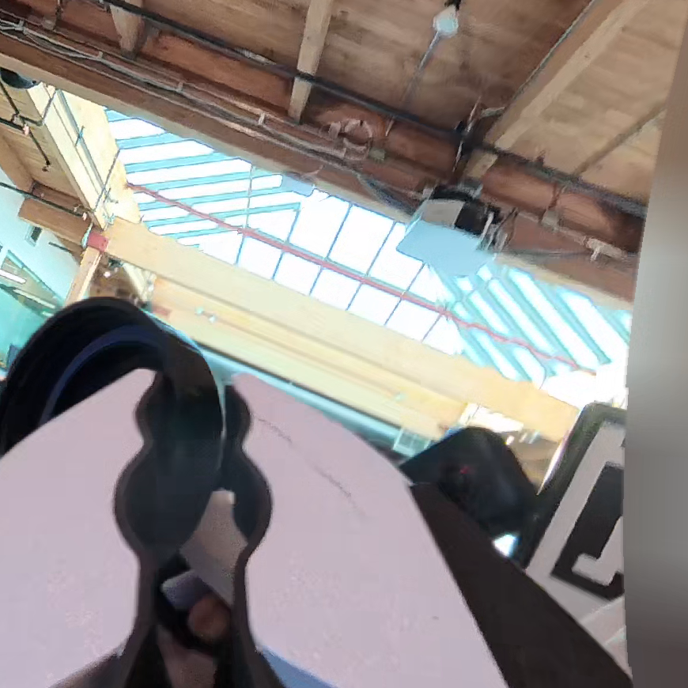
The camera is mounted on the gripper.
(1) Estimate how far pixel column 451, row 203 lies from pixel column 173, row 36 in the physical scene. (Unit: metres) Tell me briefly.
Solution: 2.30 metres or so.
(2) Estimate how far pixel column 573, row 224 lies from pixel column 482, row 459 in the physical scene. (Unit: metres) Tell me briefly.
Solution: 4.78 metres or so.
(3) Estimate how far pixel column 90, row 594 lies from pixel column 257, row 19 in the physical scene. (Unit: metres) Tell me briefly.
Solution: 4.62 metres or so.
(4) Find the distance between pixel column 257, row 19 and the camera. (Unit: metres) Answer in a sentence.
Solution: It's roughly 4.20 metres from the lens.
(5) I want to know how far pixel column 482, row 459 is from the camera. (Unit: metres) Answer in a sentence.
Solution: I'd say 0.26 metres.
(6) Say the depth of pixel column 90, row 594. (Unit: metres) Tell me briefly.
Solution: Estimated at 0.07 metres.
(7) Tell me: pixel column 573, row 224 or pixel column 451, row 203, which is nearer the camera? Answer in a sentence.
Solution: I'd say pixel column 451, row 203.
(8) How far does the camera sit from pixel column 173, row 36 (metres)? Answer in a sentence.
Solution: It's 4.60 metres away.
